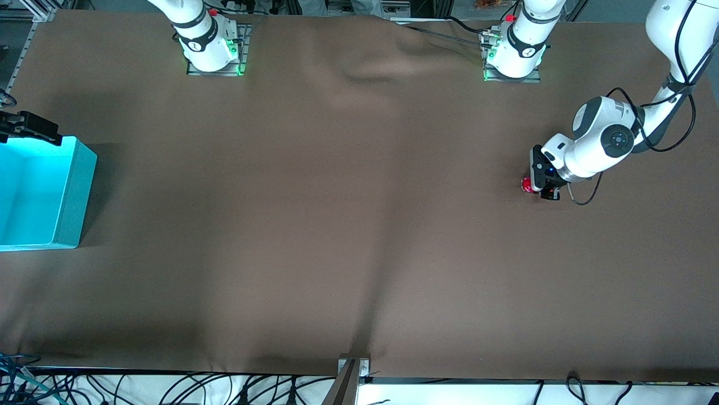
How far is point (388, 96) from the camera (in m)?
1.21
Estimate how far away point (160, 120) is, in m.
1.20
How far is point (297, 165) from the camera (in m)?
1.15
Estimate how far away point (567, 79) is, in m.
1.24
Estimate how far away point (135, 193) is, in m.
1.11
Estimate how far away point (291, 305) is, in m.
1.01
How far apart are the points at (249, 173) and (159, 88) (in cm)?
45.5
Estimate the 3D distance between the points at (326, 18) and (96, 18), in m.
0.83
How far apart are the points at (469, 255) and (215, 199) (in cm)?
76.9
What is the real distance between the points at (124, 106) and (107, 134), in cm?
10.9
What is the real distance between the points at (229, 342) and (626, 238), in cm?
116.2
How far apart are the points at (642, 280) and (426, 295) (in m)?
0.61
